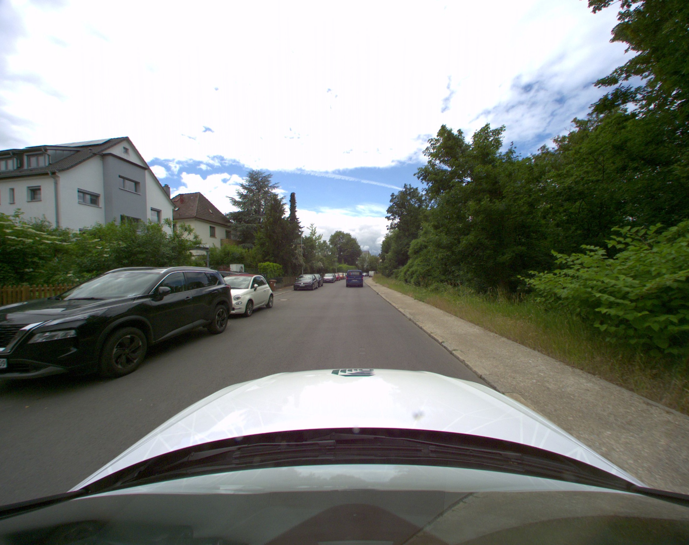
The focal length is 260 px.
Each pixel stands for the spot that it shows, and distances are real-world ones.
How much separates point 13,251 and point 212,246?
1198 inches

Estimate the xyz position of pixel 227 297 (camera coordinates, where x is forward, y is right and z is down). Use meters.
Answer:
(7.03, -3.32, 0.72)

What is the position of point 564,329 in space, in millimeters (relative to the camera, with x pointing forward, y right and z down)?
(4766, 3978, 1056)

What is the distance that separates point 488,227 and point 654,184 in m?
5.77

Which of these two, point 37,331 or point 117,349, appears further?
point 117,349

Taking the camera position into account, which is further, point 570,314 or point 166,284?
point 166,284

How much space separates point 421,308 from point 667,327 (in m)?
7.46

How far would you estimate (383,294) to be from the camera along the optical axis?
1768 centimetres

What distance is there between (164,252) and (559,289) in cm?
1077

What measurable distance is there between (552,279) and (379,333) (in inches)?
151

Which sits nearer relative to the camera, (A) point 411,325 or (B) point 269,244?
(A) point 411,325

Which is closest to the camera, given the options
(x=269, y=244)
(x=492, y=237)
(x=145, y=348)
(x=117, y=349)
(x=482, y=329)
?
(x=117, y=349)

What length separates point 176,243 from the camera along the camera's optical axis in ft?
33.4

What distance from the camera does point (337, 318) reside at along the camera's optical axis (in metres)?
8.75

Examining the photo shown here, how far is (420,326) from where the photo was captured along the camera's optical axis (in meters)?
7.06

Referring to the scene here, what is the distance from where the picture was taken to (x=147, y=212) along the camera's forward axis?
23.3 meters

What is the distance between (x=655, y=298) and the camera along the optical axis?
3.34m

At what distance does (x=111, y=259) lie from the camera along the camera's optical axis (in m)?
7.58

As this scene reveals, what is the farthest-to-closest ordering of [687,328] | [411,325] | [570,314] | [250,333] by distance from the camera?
[411,325], [250,333], [570,314], [687,328]

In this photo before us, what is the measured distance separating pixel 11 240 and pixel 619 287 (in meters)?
13.1

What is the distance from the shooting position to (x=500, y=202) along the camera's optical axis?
1126 centimetres

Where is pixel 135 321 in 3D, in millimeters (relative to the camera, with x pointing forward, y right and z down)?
(4201, -3479, 804)

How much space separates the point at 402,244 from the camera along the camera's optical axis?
38.4m
